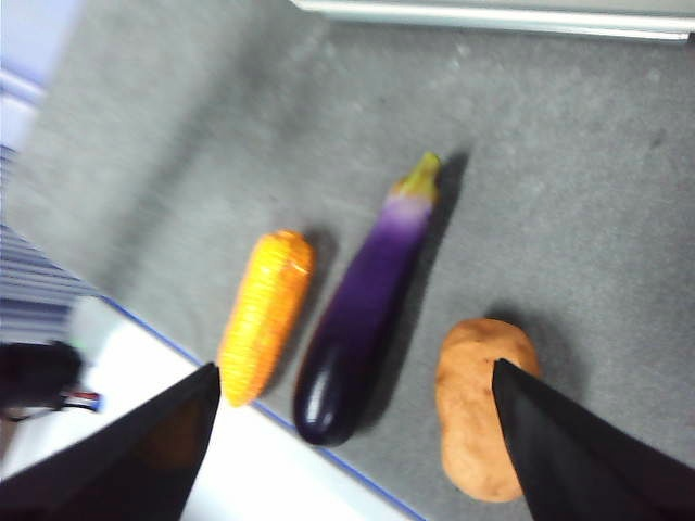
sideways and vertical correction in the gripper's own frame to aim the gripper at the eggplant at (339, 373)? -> The gripper should go 1.1 centimetres to the left and 10.4 centimetres down.
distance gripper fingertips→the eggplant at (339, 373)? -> 18.5 centimetres from the fingertips.
